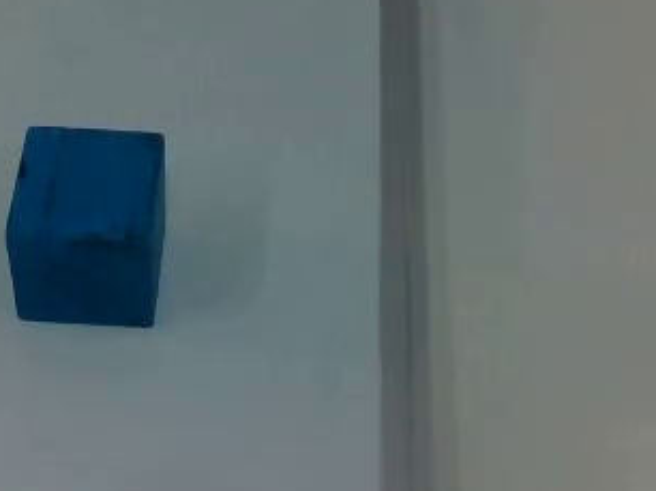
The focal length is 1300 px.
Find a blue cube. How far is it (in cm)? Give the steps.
Pixel: (86, 213)
Edges: (80, 321), (91, 129)
Size in the image = √((91 − 80)² + (321 − 129)²) = 192 px
True size ≈ 6.7 cm
Distance from the camera = focal length × true size ÷ size in the image = 1300 × 6.7 ÷ 192 = 45.4 cm
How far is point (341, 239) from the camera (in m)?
0.477
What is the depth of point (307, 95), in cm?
52.4
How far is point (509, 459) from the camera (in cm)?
42.3
